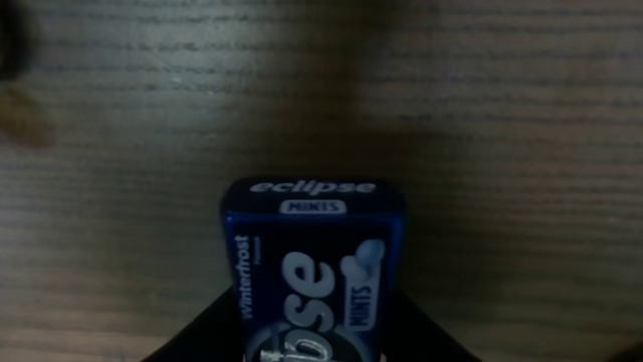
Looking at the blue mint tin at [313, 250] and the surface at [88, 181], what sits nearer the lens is the blue mint tin at [313, 250].
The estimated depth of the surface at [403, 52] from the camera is 3 in.
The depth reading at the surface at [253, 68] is 3 in.
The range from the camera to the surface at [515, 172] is 3 in.
